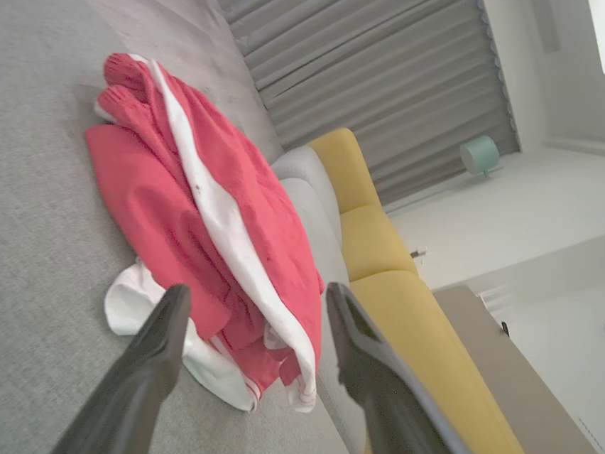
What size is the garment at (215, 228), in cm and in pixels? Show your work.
Actual size ~ 26.2 cm
Opposite edges: (105, 64), (315, 376)
Apparent size = sqrt((315 - 105)**2 + (376 - 64)**2) = 376 px
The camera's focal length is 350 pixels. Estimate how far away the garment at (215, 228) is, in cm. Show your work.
Distance = focal length * actual size / apparent size = 350 * 26.2 / 376 = 24.4 cm
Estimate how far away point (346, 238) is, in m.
2.25
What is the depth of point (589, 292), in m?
1.72
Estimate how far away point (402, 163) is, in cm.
341.1
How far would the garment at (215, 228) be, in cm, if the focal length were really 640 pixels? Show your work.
Distance = focal length * actual size / apparent size = 640 * 26.2 / 376 = 44.6 cm
